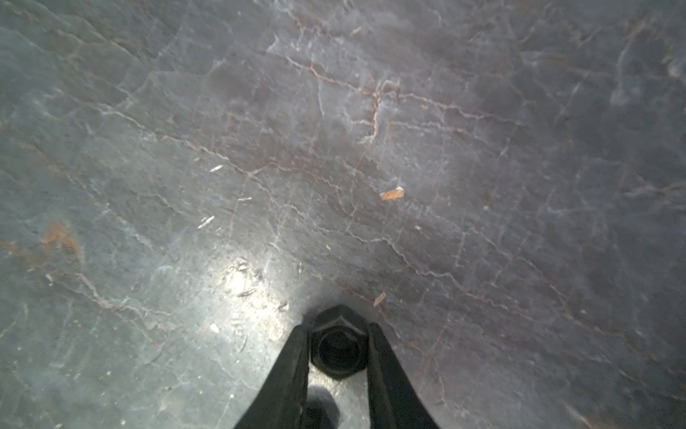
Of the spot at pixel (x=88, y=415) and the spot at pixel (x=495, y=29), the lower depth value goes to the spot at pixel (x=495, y=29).
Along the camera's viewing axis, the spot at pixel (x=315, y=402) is 102 mm out.
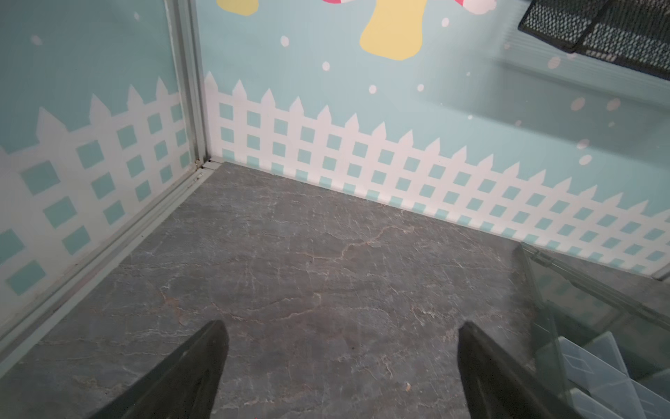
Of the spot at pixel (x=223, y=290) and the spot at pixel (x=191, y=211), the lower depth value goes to the spot at pixel (x=223, y=290).
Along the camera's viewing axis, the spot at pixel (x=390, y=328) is 320 mm out.
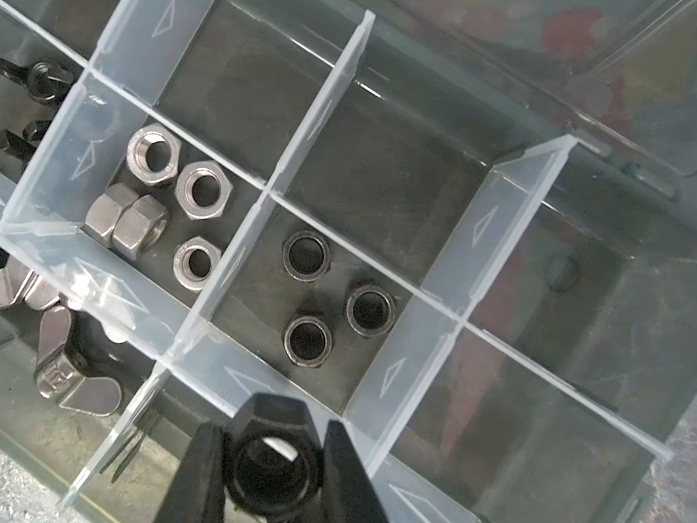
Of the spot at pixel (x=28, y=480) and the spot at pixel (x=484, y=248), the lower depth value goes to the spot at pixel (x=484, y=248).
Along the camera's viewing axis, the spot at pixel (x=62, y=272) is 134 mm out.
